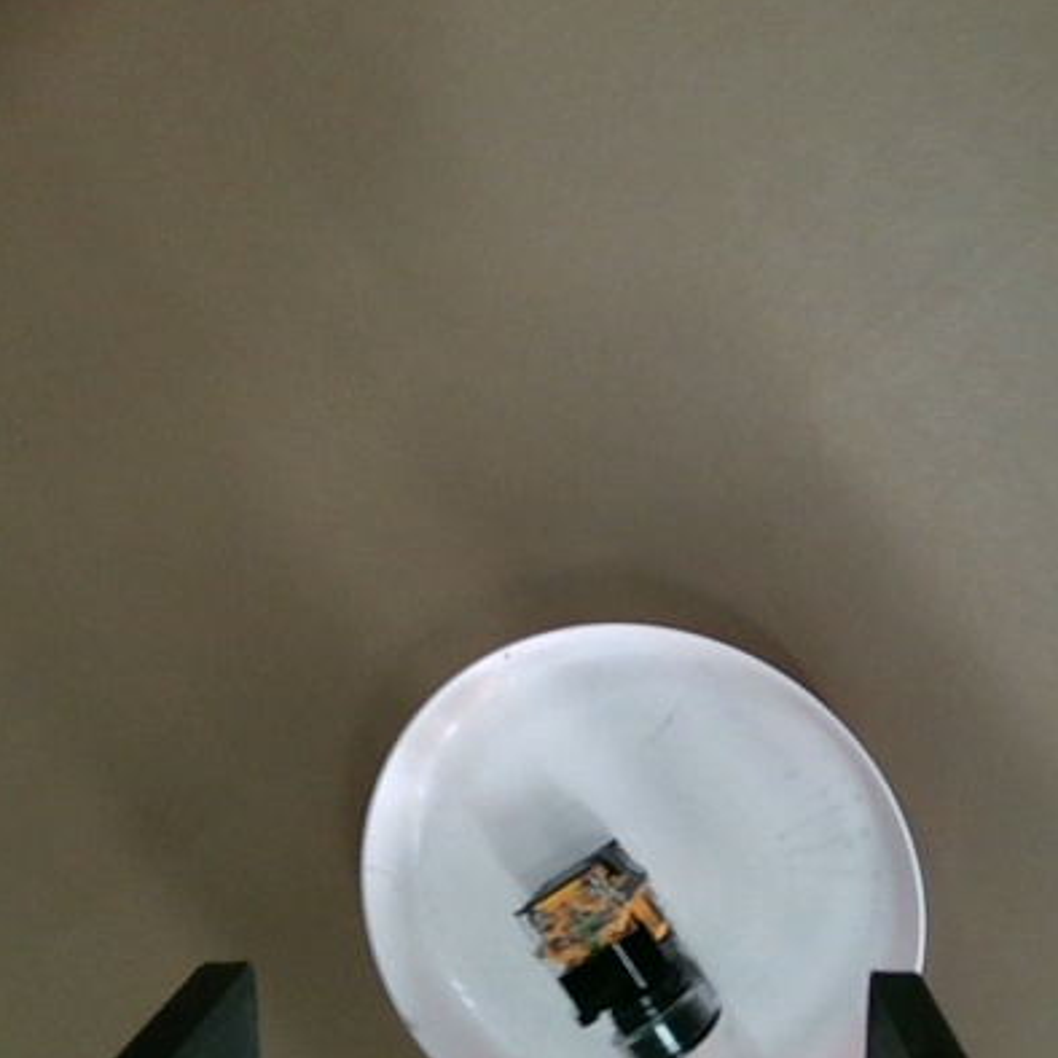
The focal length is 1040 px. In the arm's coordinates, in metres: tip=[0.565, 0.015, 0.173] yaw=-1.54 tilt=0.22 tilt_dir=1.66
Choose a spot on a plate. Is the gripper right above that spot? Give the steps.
Plate: pixel (772, 774)
Where the gripper would land: (721, 731)
Gap right in the picture: about 0.016 m
Gap up in the picture: about -0.013 m
Picture right, in the arm's axes = (cos(yaw), sin(yaw)) = (cos(-1.54), sin(-1.54)) = (0.031, -1.000)
Picture up, in the arm's axes = (-sin(yaw), cos(yaw)) = (1.000, 0.031)
Move = gap right * picture right + gap up * picture up = 0.016 * (0.031, -1.000) + (-0.013) * (1.000, 0.031) = (-0.013, -0.016) m
New position = tip + move = (0.565, 0.015) + (-0.013, -0.016) = (0.552, -0.001) m
Length of the move = sqrt((-0.013)^2 + (-0.016)^2) = 0.021 m
Lined up (within 0.02 m)? 0.021 >= 0.02, so no
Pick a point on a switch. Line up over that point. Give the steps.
Switch: pixel (616, 951)
Where the gripper would land: (721, 731)
Gap right in the picture: about -0.030 m
Gap up in the picture: about -0.064 m
Picture right, in the arm's axes = (cos(yaw), sin(yaw)) = (cos(-1.54), sin(-1.54)) = (0.031, -1.000)
Picture up, in the arm's axes = (-sin(yaw), cos(yaw)) = (1.000, 0.031)
Move = gap right * picture right + gap up * picture up = -0.030 * (0.031, -1.000) + (-0.064) * (1.000, 0.031) = (-0.065, 0.028) m
New position = tip + move = (0.565, 0.015) + (-0.065, 0.028) = (0.500, 0.043) m
Length of the move = sqrt((-0.065)^2 + 0.028^2) = 0.071 m
Lined up to begin with (within 0.02 m)? 0.071 >= 0.02, so no
